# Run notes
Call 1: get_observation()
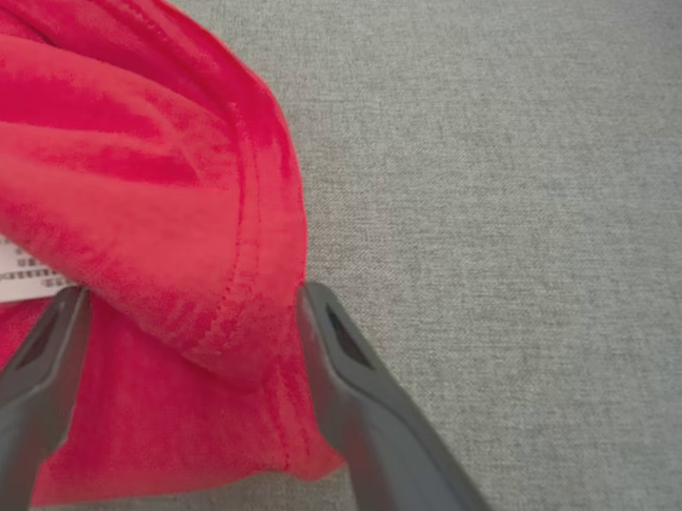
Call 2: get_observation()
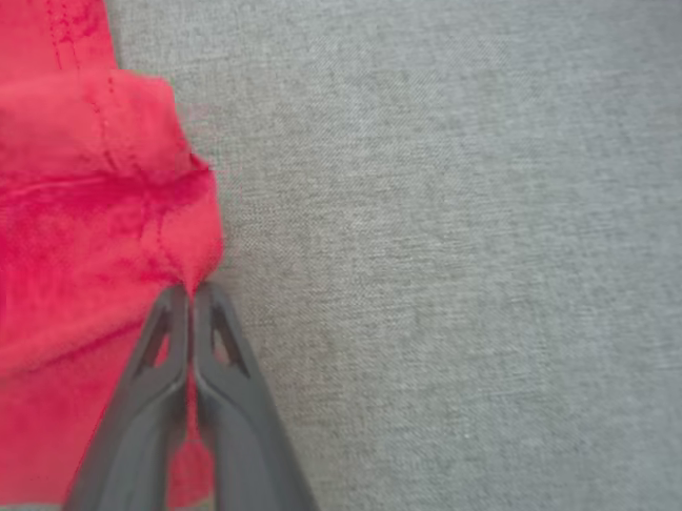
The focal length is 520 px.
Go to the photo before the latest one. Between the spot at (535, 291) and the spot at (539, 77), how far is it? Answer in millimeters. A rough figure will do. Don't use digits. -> eighty-eight millimetres
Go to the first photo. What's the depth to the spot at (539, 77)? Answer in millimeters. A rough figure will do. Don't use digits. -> two hundred seven millimetres
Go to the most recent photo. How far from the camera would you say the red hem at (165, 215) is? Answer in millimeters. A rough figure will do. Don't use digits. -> one hundred thirty-eight millimetres
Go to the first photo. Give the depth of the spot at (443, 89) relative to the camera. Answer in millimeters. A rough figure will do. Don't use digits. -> one hundred ninety-six millimetres
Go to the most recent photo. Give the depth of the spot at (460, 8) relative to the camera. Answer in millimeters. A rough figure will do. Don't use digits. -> one hundred eighty-two millimetres
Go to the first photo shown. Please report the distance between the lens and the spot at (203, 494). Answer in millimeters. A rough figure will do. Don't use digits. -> one hundred twenty-four millimetres
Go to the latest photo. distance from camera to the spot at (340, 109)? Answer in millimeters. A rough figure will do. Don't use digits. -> one hundred sixty-two millimetres
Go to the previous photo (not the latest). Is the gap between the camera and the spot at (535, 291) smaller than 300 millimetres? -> yep
